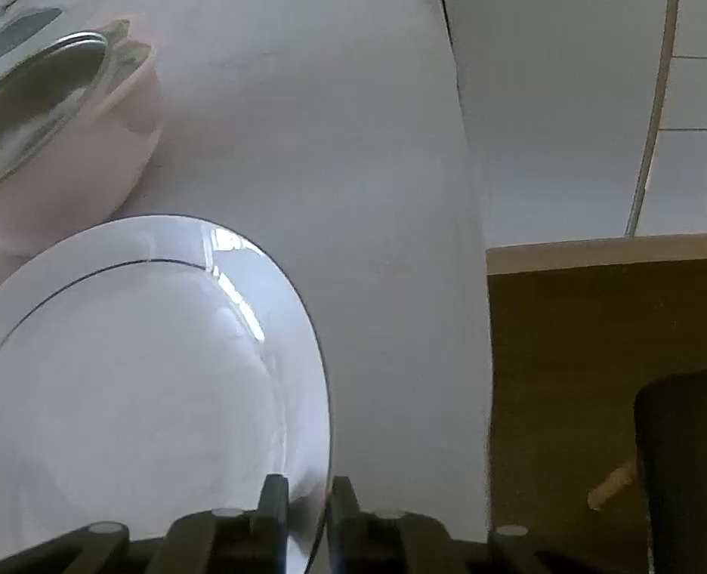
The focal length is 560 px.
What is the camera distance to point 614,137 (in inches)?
30.31

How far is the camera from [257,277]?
177mm

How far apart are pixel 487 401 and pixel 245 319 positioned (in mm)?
86

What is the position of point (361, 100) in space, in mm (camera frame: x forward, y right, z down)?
(284, 5, -98)

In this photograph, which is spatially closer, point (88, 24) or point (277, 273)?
point (277, 273)

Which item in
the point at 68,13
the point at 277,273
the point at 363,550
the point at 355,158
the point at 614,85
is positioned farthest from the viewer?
the point at 614,85

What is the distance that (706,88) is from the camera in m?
0.66

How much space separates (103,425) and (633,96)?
778 mm

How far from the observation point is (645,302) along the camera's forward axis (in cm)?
99.6

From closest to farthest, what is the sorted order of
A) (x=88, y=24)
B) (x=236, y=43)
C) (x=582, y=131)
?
1. (x=236, y=43)
2. (x=88, y=24)
3. (x=582, y=131)

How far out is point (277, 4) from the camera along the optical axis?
371mm

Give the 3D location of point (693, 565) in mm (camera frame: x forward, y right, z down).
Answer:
(371, 296, 222)

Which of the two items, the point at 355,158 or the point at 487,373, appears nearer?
the point at 487,373

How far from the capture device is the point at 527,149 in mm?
814

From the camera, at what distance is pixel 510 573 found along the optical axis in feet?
0.24

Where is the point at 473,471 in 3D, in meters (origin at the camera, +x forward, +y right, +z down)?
(0.174, 0.040, 0.059)

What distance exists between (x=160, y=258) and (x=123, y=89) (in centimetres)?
9.5

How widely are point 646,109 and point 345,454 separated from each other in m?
0.75

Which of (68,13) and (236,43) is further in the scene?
(68,13)

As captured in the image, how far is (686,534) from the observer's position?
1.270 ft

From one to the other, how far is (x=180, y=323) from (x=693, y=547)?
0.45 m

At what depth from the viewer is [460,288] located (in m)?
0.21

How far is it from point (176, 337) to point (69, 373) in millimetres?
50
